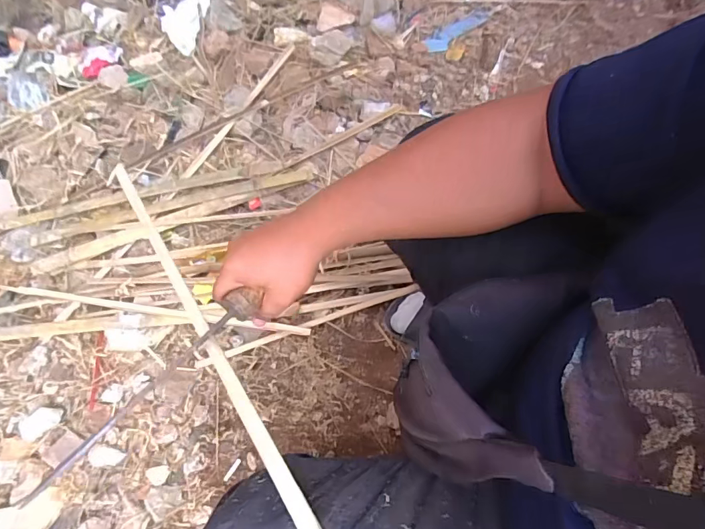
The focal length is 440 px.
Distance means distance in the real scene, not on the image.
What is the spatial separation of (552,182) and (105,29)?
1232 mm

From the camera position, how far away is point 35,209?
0.970 m

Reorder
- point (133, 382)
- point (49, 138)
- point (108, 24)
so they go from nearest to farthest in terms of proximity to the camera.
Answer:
point (133, 382)
point (49, 138)
point (108, 24)

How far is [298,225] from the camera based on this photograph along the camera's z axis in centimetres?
41.2

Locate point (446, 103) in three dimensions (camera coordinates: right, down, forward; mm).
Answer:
(217, -361, 1026)

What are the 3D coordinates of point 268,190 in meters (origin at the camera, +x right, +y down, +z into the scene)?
(-0.168, -0.148, 0.930)

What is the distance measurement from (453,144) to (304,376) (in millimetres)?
564

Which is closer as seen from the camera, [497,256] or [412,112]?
[497,256]

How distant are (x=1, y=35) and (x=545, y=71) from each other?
1.315 m

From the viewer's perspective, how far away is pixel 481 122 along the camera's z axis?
1.214 ft

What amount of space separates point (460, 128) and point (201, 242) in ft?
2.178

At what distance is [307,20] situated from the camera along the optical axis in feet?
3.603

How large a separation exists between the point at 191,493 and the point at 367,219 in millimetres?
612

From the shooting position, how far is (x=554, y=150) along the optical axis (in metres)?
0.343

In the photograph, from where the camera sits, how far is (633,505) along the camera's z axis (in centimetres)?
19.5

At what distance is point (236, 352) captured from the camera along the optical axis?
82.2 cm

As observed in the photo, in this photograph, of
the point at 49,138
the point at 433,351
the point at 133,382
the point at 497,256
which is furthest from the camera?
the point at 49,138

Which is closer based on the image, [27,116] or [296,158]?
[296,158]

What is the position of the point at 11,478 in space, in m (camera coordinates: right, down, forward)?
(-0.545, 0.346, 0.714)

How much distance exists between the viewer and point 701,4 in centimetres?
106.8

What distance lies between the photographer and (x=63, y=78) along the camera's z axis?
109.5 cm

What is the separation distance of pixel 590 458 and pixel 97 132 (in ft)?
3.694

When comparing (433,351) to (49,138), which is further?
(49,138)
